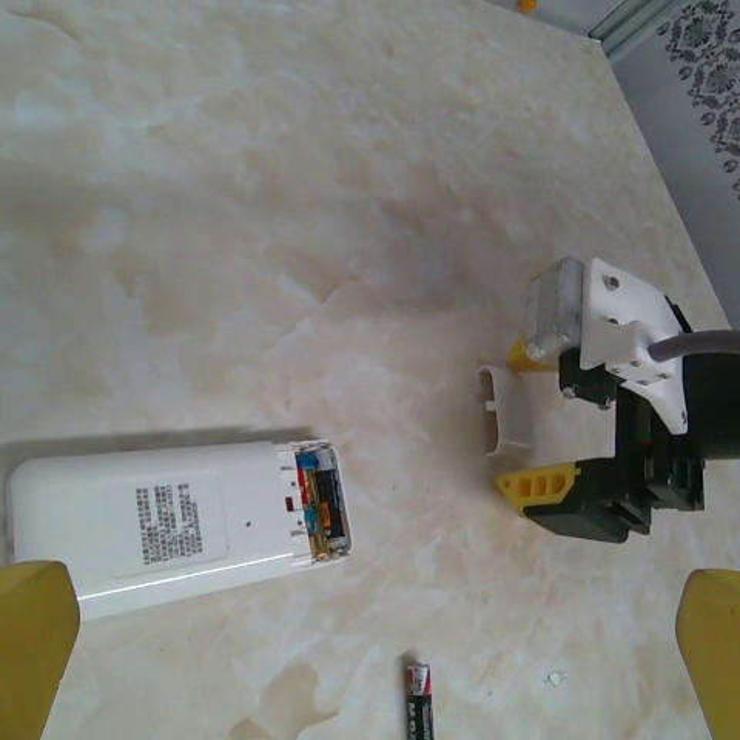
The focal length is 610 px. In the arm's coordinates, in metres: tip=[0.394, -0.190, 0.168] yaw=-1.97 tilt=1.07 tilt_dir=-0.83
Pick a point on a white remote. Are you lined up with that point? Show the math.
White remote: at (174, 524)
Spot straight below the gripper: (105, 639)
Offset right in the picture: about 0.011 m
Offset up in the picture: about 0.036 m
Picture right, in the arm's axes = (cos(yaw), sin(yaw)) = (cos(-1.97), sin(-1.97)) = (-0.389, -0.921)
Picture up, in the arm's axes = (-sin(yaw), cos(yaw)) = (0.921, -0.389)
Move = offset right * picture right + offset up * picture up = 0.011 * (-0.389, -0.921) + 0.036 * (0.921, -0.389) = (0.029, -0.024) m
New position = tip + move = (0.394, -0.190) + (0.029, -0.024) = (0.423, -0.214) m
Distance to move = sqrt(0.029^2 + (-0.024)^2) = 0.038 m
Lined up (within 0.02 m)? 0.038 >= 0.02, so no
